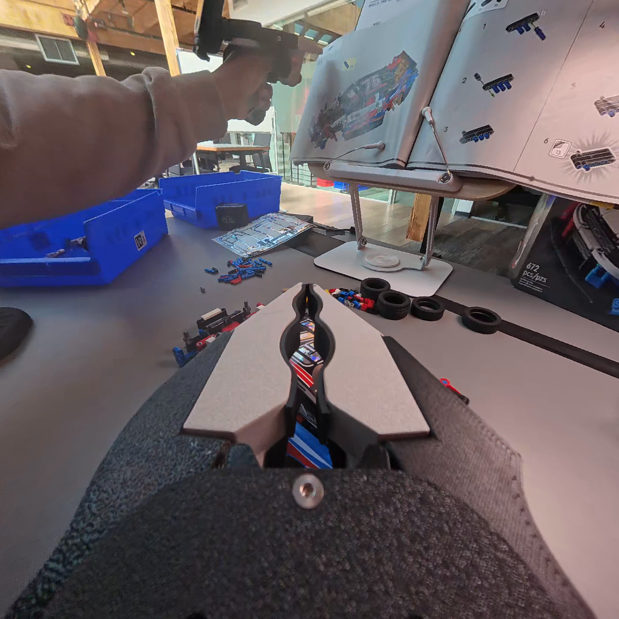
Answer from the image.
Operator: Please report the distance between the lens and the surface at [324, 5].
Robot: 3.64 m
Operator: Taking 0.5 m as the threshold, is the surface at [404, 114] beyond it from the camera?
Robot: Nope
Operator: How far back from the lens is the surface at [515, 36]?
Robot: 0.27 m
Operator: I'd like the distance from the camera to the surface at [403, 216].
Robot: 3.34 m
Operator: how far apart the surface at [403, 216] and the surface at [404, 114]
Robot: 3.32 m
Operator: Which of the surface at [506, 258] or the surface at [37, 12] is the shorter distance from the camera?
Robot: The surface at [506, 258]
